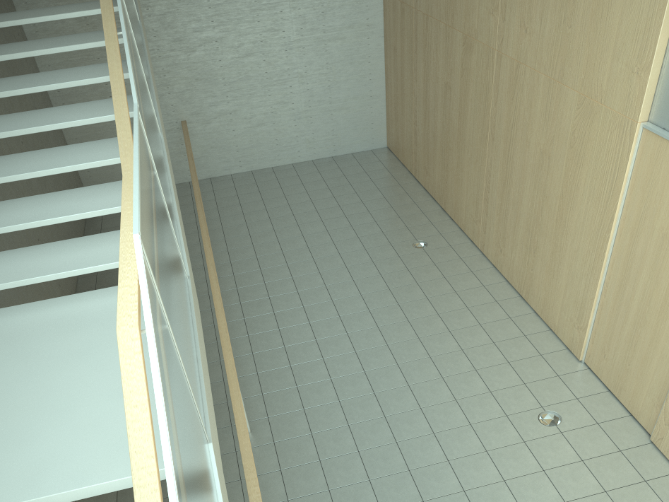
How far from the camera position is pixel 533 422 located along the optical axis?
15.5ft

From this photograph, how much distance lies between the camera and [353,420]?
495 cm

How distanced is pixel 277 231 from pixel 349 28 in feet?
10.6

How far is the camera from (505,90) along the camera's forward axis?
6.27 metres

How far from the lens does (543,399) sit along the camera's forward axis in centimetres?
498

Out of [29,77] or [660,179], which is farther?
[29,77]

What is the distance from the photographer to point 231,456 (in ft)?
15.4

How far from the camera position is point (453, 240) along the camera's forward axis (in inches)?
299

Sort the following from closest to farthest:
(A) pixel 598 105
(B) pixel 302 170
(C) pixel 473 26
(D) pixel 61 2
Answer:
(A) pixel 598 105, (C) pixel 473 26, (D) pixel 61 2, (B) pixel 302 170

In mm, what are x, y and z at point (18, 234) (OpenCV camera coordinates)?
(-2927, -132, 5894)

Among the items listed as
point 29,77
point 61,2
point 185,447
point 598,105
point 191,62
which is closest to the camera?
point 185,447

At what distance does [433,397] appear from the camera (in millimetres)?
5122

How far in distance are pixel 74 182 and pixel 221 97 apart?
240 cm

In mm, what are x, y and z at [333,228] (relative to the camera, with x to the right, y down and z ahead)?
(-17, -272, 8151)

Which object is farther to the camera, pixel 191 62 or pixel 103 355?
pixel 191 62

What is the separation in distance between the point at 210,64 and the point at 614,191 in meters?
6.33

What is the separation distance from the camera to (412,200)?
8.67 meters

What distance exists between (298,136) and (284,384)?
17.9 feet

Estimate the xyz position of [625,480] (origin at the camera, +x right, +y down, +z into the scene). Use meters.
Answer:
(2.16, 1.63, 4.13)

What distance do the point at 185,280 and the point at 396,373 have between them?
2.44m

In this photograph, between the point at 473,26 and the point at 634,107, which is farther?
the point at 473,26

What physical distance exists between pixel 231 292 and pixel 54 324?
3.30 m

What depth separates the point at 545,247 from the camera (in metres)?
5.80
